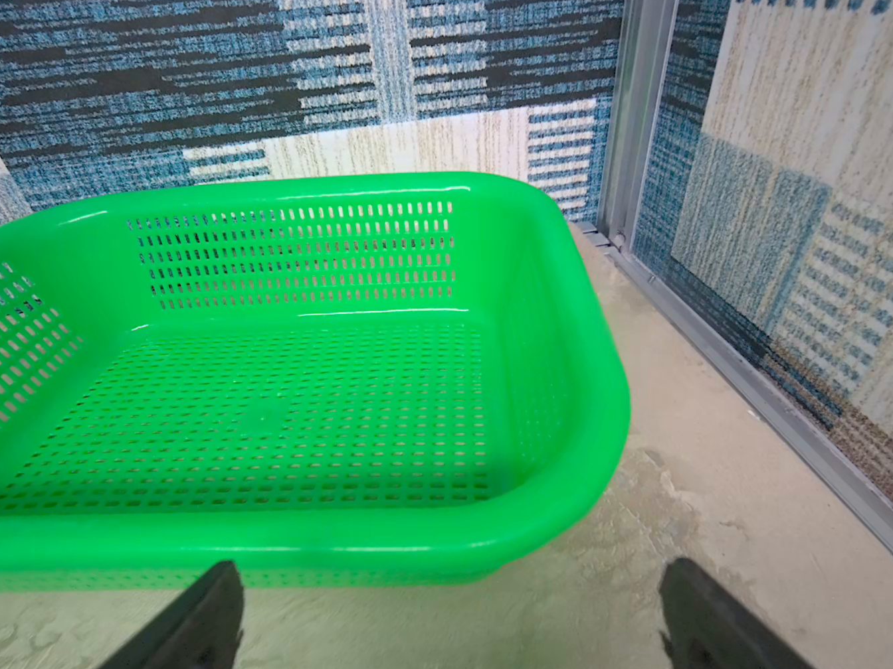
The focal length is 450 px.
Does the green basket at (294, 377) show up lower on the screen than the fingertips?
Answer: no
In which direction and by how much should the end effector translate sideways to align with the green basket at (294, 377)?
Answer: 0.115 meters left
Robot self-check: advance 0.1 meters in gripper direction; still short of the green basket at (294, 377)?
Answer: yes
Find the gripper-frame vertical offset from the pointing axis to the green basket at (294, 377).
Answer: 0.078 meters down
